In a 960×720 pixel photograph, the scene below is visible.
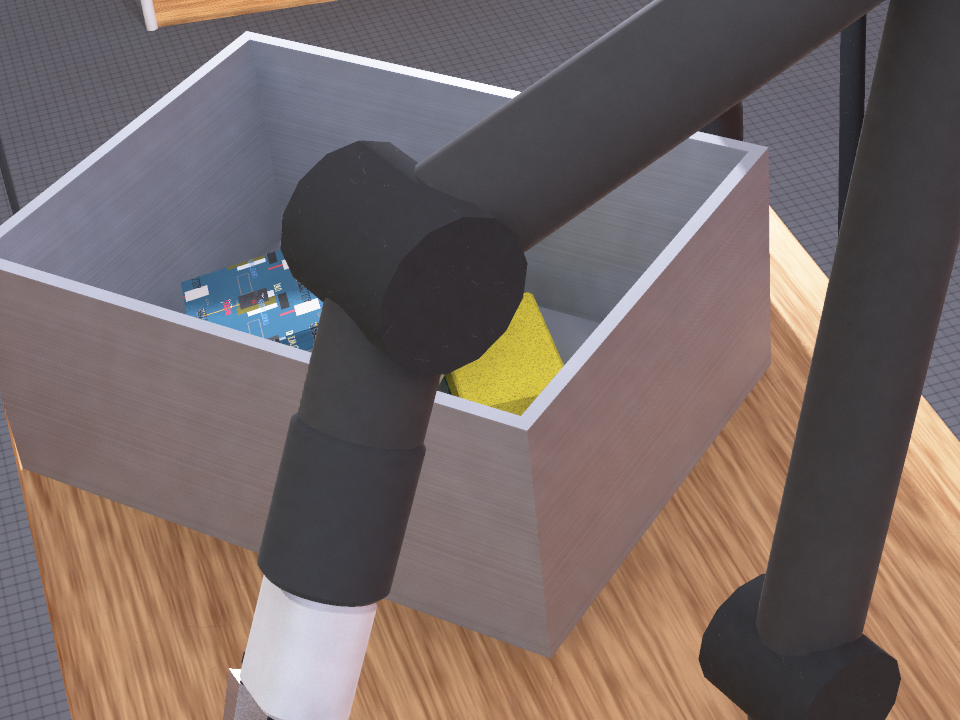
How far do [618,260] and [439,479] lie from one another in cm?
29.9

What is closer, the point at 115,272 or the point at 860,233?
the point at 860,233

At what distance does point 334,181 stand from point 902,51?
9.48 inches

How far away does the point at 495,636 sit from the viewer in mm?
1230

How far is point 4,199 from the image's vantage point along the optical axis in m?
2.852

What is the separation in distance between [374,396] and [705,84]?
17.3cm

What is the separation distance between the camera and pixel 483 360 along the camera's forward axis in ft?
4.522

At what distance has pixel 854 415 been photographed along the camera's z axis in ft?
3.073

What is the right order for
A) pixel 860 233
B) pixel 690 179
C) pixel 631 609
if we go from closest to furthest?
pixel 860 233, pixel 631 609, pixel 690 179

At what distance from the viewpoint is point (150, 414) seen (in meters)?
1.283

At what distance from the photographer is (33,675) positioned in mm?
2130

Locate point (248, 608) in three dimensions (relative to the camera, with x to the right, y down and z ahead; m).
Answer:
(-0.139, 0.149, 1.270)

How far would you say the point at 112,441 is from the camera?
1.322 meters

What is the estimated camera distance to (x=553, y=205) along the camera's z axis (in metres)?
0.802

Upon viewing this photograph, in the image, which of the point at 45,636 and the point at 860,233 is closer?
the point at 860,233

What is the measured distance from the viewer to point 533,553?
116.7cm

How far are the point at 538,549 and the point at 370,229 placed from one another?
415 mm

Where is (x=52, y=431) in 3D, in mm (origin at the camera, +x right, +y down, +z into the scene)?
(-273, 46, 1351)

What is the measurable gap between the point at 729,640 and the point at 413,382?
11.57 inches

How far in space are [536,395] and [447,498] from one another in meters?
0.186

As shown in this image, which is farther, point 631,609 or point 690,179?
point 690,179

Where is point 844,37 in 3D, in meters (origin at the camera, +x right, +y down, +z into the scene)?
(0.402, -0.356, 2.335)

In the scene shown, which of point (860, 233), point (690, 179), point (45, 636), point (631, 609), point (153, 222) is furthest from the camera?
point (45, 636)
